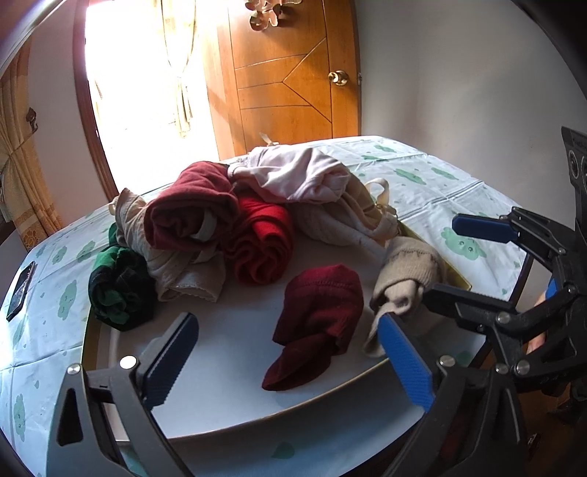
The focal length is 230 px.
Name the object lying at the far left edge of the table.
A black phone or remote
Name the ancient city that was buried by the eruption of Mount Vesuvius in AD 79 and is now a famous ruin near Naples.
The city was Pompeii.
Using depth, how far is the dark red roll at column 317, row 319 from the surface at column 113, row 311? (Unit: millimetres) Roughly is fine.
roughly 167 mm
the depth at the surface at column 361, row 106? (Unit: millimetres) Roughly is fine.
roughly 754 mm
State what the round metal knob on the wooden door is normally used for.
Opening and closing the door
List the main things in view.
Rolled cloths, shallow bin, patterned tablecloth, wooden door, window, curtains, black device, robot grippers
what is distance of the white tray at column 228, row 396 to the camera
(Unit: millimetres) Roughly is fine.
roughly 123 mm
